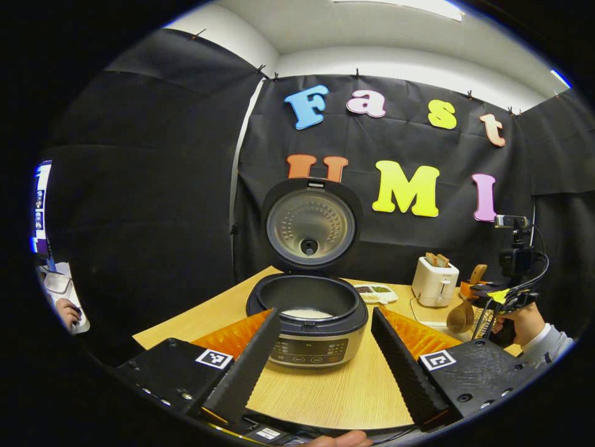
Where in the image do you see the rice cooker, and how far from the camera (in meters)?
(311,323), 0.251 meters

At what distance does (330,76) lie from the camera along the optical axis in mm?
867

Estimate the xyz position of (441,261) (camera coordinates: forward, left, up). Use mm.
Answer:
(534, -485, -148)

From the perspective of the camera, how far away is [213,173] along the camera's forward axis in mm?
865

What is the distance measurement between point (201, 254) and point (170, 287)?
0.804 feet

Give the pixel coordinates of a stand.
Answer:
(515, 248)

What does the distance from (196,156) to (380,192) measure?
86.3 centimetres

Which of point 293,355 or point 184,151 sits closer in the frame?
point 293,355

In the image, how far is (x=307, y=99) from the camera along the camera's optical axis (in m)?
0.915

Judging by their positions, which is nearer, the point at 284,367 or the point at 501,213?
the point at 284,367

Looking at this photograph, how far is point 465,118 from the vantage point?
642 millimetres

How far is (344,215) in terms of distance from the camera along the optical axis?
403 mm

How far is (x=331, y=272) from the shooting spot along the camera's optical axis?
0.442 metres

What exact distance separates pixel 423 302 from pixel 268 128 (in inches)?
44.87

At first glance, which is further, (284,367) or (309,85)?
(309,85)

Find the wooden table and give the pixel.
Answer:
[335, 391]

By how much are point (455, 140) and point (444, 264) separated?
0.736 metres

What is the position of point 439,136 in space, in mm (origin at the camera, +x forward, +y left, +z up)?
(710, -684, 513)

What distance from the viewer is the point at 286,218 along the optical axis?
1.362ft

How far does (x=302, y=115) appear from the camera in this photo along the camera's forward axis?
920 millimetres
